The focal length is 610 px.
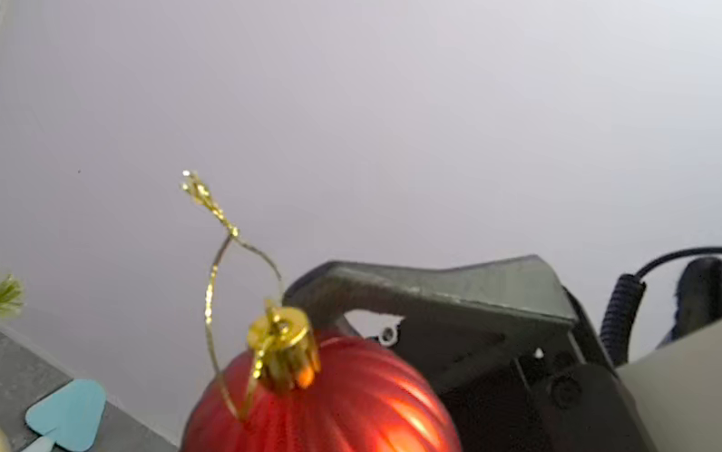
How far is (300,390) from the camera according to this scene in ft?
0.324

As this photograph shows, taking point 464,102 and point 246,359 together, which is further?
point 464,102

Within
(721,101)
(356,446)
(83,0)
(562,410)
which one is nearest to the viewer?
(356,446)

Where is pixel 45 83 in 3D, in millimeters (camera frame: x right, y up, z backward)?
(-382, 161, -686)

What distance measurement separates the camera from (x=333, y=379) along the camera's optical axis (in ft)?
0.331

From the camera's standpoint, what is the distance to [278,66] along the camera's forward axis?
2.148 feet

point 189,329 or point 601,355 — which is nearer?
point 601,355

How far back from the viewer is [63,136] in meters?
0.693

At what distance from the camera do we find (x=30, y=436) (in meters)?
0.578

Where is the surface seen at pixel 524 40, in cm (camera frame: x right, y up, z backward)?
(15.5, 17.2, -62.7)

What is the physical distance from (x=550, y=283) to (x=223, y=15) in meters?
0.581

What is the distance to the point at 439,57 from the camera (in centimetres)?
63.8

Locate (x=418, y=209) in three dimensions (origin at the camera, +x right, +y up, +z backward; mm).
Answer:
(56, 18, -666)

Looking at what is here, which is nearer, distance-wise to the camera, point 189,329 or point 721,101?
point 721,101

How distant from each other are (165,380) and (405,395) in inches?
27.00

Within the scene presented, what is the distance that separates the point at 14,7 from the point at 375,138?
0.457 metres

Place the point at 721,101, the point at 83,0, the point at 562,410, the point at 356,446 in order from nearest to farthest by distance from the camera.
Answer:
the point at 356,446
the point at 562,410
the point at 721,101
the point at 83,0

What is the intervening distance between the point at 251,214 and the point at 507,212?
0.272 m

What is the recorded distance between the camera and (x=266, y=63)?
655mm

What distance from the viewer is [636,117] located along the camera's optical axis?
63.0cm

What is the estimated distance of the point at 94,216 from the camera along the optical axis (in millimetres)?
703

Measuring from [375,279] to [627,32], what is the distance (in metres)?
0.585
